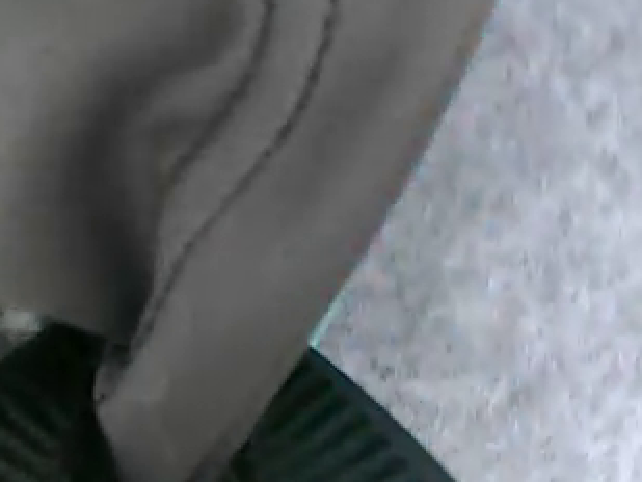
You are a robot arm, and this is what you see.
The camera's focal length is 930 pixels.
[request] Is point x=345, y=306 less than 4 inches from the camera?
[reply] No
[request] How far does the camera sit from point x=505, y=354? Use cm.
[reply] Depth: 18.3 centimeters.
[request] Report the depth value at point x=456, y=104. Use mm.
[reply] 167 millimeters.
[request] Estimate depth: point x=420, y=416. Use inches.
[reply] Estimated at 7.4 inches.
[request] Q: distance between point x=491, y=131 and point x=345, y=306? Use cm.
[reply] Just about 4.2 centimeters.
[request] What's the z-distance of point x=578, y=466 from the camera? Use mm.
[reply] It's roughly 191 millimeters from the lens.
